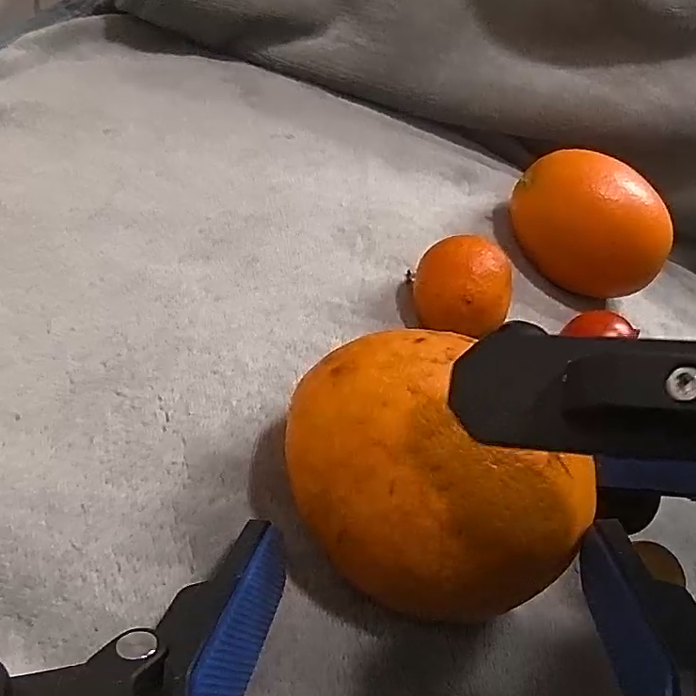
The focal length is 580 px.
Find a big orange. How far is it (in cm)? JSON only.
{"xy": [442, 526], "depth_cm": 10.2}
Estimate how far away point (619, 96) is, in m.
0.274
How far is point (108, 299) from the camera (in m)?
0.140
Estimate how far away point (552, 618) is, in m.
0.150
